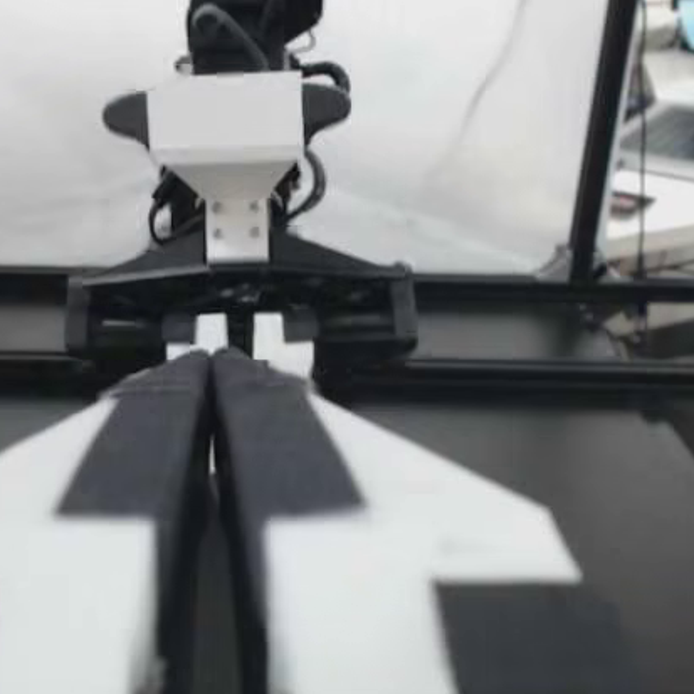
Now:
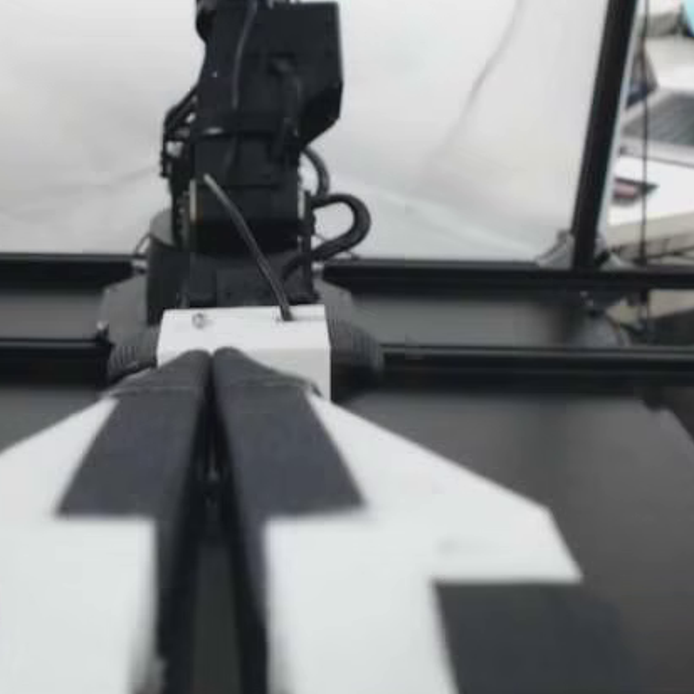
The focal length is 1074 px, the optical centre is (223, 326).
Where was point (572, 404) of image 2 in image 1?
[570, 417]
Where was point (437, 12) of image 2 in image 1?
[436, 26]
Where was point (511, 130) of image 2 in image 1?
[509, 143]
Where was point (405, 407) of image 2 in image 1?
[404, 420]
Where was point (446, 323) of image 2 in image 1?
[444, 336]
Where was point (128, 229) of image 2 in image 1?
[127, 242]
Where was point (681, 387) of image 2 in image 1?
[679, 400]
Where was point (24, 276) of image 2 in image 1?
[23, 288]
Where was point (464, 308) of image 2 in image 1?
[463, 321]
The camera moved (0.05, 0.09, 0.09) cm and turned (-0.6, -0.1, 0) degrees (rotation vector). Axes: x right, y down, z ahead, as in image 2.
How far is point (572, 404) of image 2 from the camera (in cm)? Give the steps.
Match in image 1: (570, 417)
Lens distortion: small
With the camera's turn undone = (570, 417) rotated by (0.6, 0.1, 0) degrees = (572, 406)
Parallax in y = 406 - 404 = 2 px, too small to triangulate
Depth ~ 68.7 cm
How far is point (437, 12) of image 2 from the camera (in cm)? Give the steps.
Match in image 1: (436, 26)
Lens distortion: small
With the camera's turn undone = (436, 26) rotated by (0.6, 0.1, 0) degrees = (439, 14)
Parallax in x = 439 - 437 = 2 px, too small to triangulate
Depth ~ 82.8 cm
